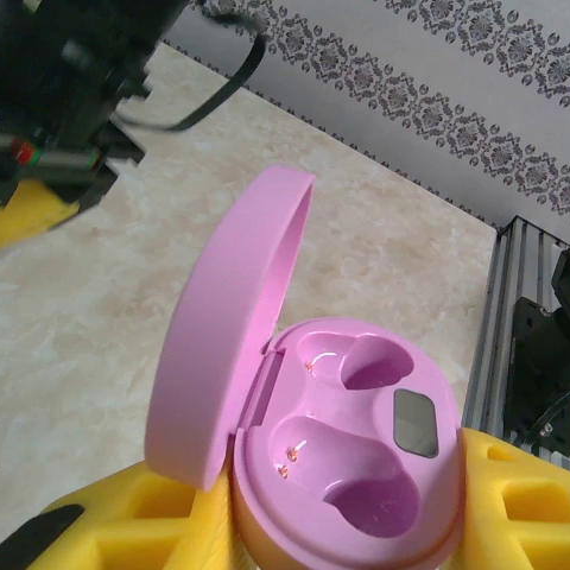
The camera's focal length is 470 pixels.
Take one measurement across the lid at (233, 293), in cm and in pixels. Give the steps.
Real span ≈ 5.0 cm
Opposite edges: (166, 475), (281, 167)
Span in the image = √((281 − 166)² + (475 − 167)²) = 329 px
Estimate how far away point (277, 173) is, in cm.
7.7
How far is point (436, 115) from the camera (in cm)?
69.3
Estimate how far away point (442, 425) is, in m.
0.087
